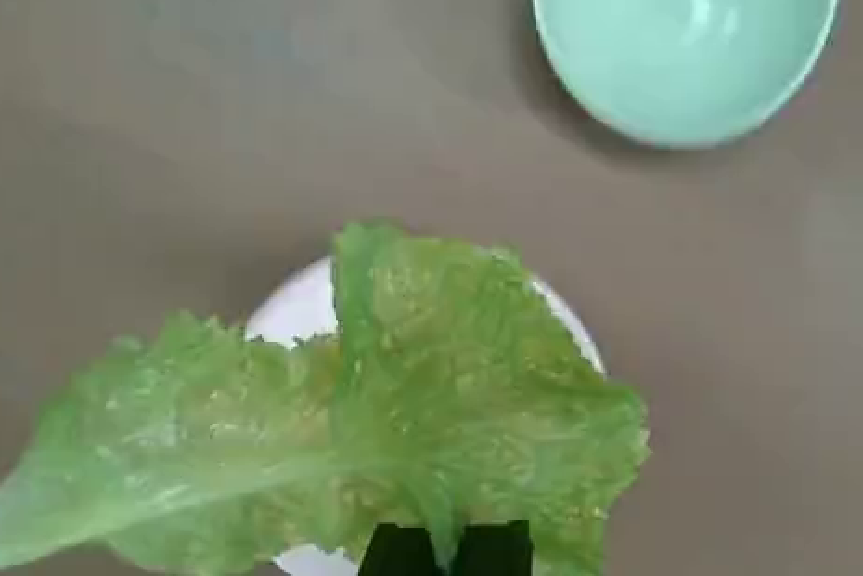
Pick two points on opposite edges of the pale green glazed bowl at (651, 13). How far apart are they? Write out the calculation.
True size ≈ 11.9 cm
Endpoints: (535, 13), (834, 13)
Size in the image = 834 − 535 = 299 px
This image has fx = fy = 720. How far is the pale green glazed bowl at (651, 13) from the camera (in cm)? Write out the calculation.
Distance from the camera = focal length × true size ÷ size in the image = 720 × 11.9 ÷ 299 = 28.7 cm
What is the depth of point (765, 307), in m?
0.363
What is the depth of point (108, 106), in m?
0.307
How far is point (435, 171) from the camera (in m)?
0.329
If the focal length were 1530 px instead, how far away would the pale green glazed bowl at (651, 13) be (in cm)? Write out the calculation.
Distance from the camera = focal length × true size ÷ size in the image = 1530 × 11.9 ÷ 299 = 60.9 cm
